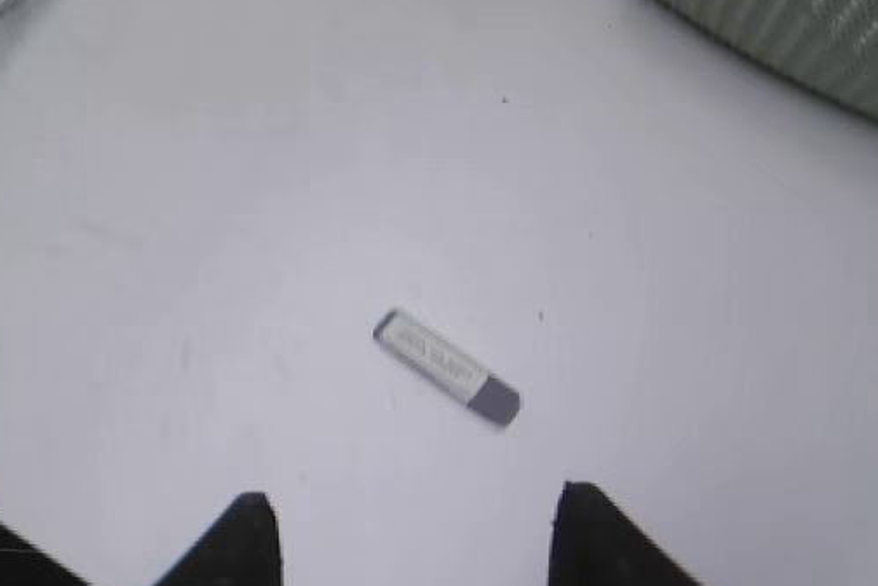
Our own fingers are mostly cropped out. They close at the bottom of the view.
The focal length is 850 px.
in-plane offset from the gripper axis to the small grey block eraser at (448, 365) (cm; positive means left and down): [-1.6, 6.0]
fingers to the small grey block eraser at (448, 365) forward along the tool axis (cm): 20.4
